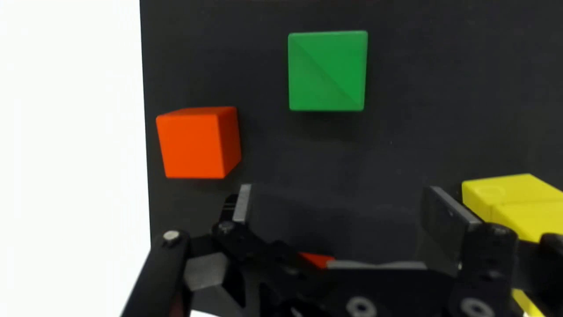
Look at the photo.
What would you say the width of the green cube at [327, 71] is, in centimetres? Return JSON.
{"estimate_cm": 5}
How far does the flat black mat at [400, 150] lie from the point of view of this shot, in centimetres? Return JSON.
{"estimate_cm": 25}
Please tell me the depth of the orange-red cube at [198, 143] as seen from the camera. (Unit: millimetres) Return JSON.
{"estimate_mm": 222}
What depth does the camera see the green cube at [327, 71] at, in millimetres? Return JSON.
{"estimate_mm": 193}
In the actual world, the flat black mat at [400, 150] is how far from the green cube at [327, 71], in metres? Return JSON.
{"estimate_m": 0.10}
